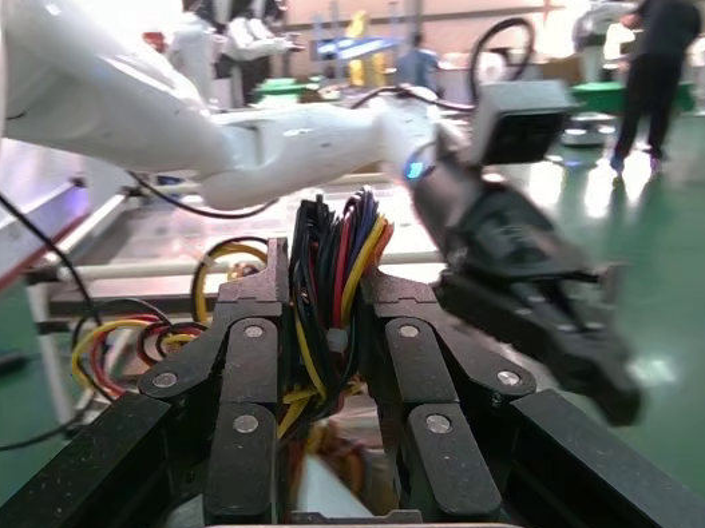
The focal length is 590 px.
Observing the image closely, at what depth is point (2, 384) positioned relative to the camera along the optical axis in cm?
177.9

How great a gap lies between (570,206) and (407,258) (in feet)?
8.327

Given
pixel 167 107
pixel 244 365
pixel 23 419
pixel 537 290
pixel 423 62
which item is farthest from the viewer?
pixel 423 62

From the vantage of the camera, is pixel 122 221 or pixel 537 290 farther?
pixel 122 221

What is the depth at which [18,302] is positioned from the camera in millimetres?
2287

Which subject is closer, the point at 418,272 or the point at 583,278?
the point at 583,278

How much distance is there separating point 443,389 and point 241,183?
0.490m

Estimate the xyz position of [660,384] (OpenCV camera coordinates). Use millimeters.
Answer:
(941, 371, 1933)

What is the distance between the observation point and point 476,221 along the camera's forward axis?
0.361m

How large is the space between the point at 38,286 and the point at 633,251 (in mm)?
2622

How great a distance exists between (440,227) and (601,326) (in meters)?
0.113

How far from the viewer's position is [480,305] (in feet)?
1.094

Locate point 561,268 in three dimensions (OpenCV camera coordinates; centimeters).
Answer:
(11.1, 0.2, 33.1)

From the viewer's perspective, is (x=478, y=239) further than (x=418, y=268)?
No

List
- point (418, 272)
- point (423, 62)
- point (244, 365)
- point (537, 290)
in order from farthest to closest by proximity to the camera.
point (423, 62), point (418, 272), point (537, 290), point (244, 365)

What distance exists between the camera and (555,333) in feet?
1.019

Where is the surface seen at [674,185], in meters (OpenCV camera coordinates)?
(1.911, -0.477, 3.730)

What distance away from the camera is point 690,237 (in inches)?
117.51

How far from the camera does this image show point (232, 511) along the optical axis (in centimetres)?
7.4

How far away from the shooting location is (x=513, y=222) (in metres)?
0.358

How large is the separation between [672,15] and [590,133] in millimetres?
1193

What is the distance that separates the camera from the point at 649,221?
319.5 centimetres

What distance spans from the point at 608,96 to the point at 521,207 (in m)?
4.416
